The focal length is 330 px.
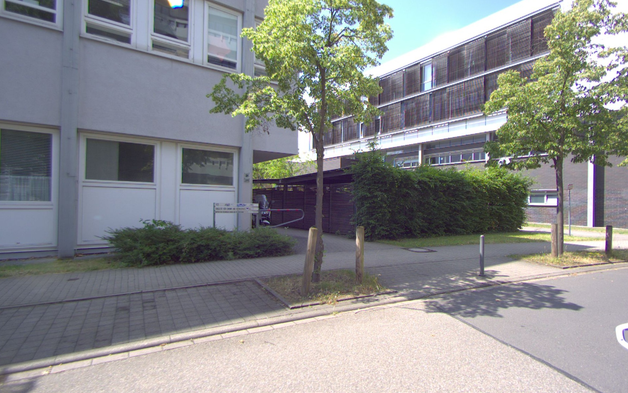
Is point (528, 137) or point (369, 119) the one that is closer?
point (369, 119)

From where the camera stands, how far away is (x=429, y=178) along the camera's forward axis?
13.1 metres

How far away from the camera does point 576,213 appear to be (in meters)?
23.8

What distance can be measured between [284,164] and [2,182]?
90.5 feet

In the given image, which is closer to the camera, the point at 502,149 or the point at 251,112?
the point at 251,112

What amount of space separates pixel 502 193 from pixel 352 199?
8.92 meters

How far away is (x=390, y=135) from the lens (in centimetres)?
3730

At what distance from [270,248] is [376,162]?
5.72m

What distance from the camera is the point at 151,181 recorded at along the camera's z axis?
933cm

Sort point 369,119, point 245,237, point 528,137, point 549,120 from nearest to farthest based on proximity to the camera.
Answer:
point 369,119
point 245,237
point 549,120
point 528,137

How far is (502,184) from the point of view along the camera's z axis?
53.8 ft

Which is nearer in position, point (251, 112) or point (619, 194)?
point (251, 112)

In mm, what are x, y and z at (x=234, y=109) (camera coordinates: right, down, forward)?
(-1214, -1270, 4949)

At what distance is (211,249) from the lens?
7.66m

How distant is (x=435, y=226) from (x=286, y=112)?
1050cm

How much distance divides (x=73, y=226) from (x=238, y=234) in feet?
13.7

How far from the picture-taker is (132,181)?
9.08 m

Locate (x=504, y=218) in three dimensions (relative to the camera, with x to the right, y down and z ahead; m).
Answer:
(9.89, 1.09, 16.80)

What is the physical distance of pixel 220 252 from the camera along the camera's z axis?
301 inches

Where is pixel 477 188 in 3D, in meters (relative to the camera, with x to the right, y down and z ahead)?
(7.74, -0.37, 15.34)

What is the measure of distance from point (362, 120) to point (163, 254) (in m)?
5.06

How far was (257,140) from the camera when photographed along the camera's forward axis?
35.9 ft

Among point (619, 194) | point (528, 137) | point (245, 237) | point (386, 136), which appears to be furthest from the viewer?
point (386, 136)
